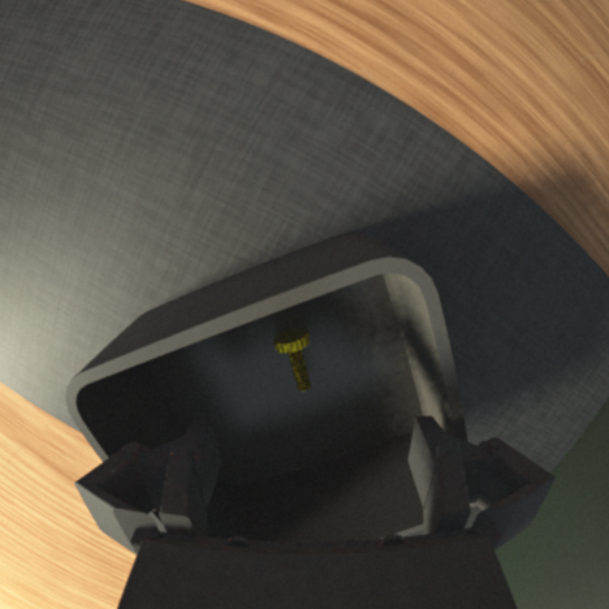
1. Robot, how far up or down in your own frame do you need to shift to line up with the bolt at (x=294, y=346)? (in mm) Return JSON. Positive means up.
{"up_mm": 21}
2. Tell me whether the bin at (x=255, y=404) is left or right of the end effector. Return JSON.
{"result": "left"}
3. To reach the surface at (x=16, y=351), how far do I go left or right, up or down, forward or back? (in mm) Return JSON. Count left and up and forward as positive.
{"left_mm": 162, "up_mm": 9, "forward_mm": 42}
